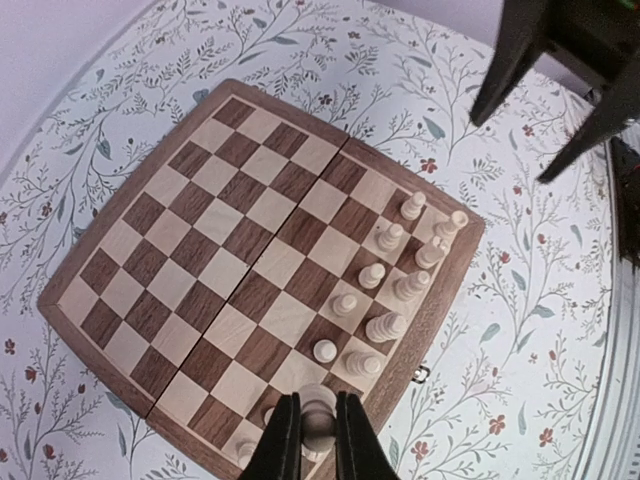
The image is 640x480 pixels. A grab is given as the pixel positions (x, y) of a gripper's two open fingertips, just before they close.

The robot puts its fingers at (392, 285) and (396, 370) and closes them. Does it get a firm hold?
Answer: Yes

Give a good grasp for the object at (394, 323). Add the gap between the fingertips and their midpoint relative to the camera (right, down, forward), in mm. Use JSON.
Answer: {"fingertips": [[386, 296], [386, 360]], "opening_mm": 46, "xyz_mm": [50, 66, 233]}

